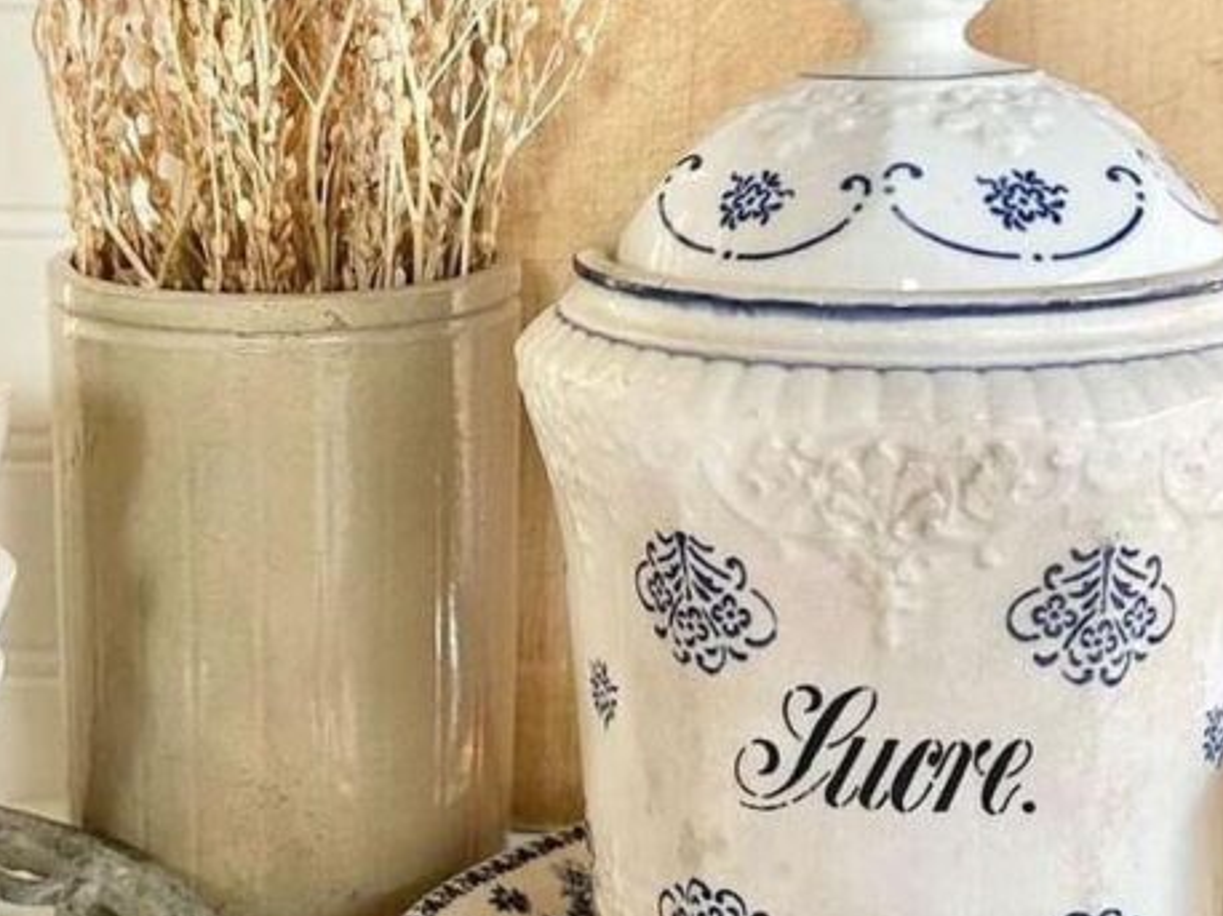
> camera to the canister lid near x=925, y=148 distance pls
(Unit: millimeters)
527 mm
